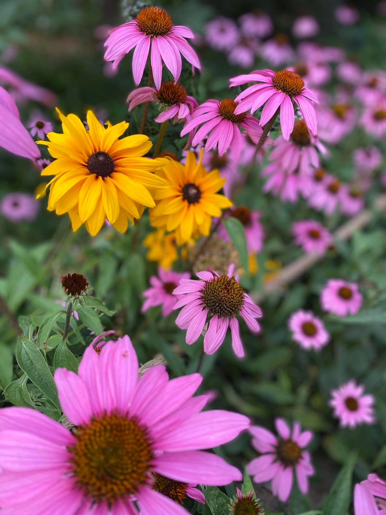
Prompt: width of the yellow-orange disc florets at pixel 154,21? Use inches. Reply in plain English.
Response: The yellow-orange disc florets at pixel 154,21 is roughly 1.2 in across.

Prompt: How wide should I open the fingers to get around the pink coneflower at pixel 154,41? Use inches. Reply in plain English.
Response: Side to side, the width of the pink coneflower at pixel 154,41 is about 2.8 in.

Prompt: Is the black-eyed susan at pixel 100,174's width bigger than 2.5 in?
Response: Yep

